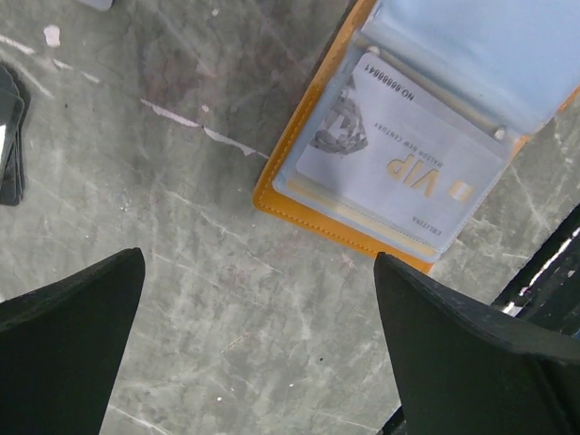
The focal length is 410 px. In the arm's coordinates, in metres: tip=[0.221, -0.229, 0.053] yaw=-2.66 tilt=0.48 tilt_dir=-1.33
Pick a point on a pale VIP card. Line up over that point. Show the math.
Pale VIP card: at (400, 158)
Going straight down, the gripper lands at: (250, 209)
Gap right in the image: about 0.064 m
Gap up in the image: about 0.027 m
Image right, in the arm's axes = (cos(yaw), sin(yaw)) = (cos(-2.66), sin(-2.66)) = (-0.886, -0.463)
Image up, in the arm's axes = (-sin(yaw), cos(yaw)) = (0.463, -0.886)
Move = gap right * image right + gap up * image up = 0.064 * (-0.886, -0.463) + 0.027 * (0.463, -0.886) = (-0.044, -0.054) m
Target = tip + move = (0.221, -0.229) + (-0.044, -0.054) = (0.177, -0.283) m
Distance to move = sqrt((-0.044)^2 + (-0.054)^2) = 0.070 m
Lined up before the move (within 0.02 m)? 0.070 >= 0.02, so no
